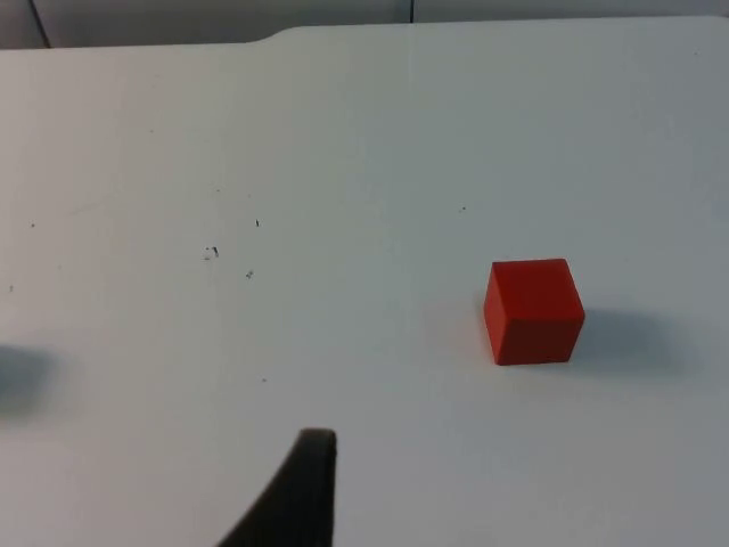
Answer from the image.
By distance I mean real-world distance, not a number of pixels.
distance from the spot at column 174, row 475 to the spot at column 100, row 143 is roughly 34.2cm
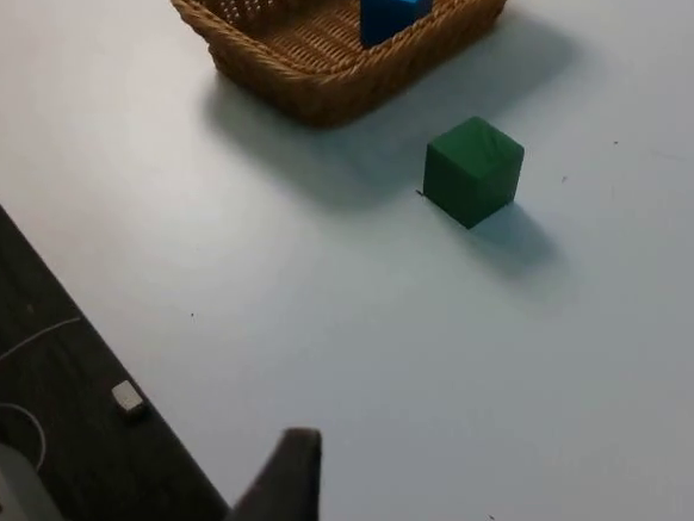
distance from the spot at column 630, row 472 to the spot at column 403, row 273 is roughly 19.0cm
